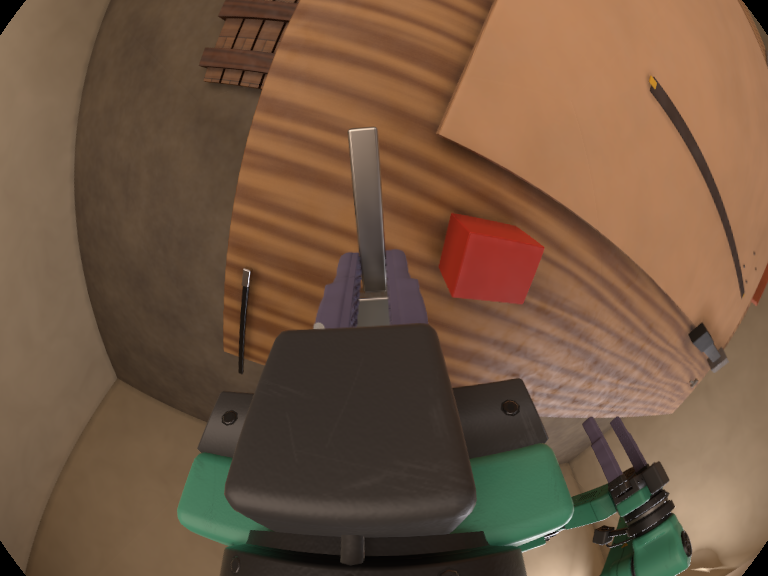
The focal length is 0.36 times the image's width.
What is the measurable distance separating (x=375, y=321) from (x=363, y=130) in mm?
116

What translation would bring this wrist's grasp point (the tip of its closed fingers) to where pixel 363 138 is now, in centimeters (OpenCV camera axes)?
(-0.4, -6.3, -3.8)

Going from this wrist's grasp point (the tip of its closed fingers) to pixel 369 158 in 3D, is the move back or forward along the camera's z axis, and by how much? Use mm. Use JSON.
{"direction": "back", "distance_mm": 33}

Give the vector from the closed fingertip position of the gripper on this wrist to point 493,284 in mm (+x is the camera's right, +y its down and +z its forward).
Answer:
(133, 11, 136)

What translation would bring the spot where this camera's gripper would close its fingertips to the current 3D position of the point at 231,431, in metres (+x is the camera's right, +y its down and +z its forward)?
(-0.029, 0.049, -0.116)

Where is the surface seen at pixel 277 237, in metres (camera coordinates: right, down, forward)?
(-0.144, -0.068, 0.351)

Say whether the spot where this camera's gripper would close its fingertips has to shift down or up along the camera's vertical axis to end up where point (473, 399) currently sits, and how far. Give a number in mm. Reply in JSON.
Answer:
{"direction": "down", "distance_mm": 41}

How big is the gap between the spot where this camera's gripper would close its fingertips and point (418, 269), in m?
0.221

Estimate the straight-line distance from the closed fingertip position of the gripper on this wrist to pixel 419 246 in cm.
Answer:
20.8

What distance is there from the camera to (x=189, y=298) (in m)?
1.224

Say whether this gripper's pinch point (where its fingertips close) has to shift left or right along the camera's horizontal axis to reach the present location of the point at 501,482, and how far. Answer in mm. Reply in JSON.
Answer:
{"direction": "right", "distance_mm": 29}

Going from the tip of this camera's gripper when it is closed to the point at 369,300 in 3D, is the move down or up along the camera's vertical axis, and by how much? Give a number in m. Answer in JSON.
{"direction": "down", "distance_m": 0.023}

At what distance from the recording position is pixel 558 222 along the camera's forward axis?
1.139 ft

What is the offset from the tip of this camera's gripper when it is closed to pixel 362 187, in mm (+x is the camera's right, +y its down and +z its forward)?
(-5, -39, -25)

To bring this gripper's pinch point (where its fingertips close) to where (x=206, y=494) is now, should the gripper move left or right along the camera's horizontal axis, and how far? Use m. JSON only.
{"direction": "left", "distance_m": 0.030}

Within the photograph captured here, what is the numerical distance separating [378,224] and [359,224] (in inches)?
0.42

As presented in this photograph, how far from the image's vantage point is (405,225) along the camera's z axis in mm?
349

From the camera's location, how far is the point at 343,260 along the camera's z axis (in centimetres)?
15.3

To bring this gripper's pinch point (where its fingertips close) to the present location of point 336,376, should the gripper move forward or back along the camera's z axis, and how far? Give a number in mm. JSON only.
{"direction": "back", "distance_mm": 127}
